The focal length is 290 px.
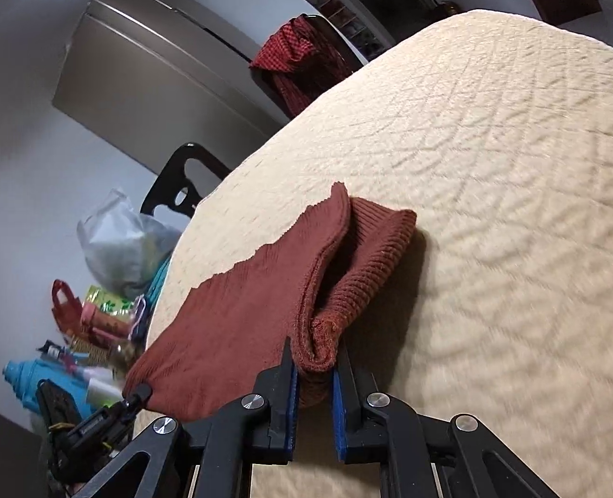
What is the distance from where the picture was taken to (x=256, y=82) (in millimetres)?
1006

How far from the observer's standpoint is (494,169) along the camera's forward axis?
158 millimetres

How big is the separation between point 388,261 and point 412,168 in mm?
112

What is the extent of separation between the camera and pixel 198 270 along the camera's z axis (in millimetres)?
503

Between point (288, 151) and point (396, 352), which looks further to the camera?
point (288, 151)

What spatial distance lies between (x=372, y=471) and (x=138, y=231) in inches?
38.07

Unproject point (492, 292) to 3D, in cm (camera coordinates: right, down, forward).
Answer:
(9.5, 2.1, 12.3)

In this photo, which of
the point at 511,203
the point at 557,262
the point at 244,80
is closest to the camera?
the point at 557,262

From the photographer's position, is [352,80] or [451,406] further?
[352,80]

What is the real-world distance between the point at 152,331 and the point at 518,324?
25.42 inches

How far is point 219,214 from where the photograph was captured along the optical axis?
0.596 metres

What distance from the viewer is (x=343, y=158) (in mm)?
319

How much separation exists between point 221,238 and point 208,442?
0.463 m

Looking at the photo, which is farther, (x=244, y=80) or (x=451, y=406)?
(x=244, y=80)

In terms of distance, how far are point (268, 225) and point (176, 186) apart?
712 millimetres

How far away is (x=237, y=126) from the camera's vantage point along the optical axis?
1107 mm

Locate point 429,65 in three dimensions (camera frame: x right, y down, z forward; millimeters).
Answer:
(158, -245, 295)

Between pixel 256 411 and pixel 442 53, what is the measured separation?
430mm

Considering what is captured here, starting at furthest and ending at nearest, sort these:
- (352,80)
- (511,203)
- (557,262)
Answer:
(352,80) > (511,203) > (557,262)

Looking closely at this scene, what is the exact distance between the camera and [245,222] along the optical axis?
0.445 metres

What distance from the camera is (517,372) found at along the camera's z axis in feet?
0.305

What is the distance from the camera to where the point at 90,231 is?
2.495 ft

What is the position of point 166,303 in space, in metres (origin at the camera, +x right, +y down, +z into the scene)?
(-0.309, 0.114, 0.569)
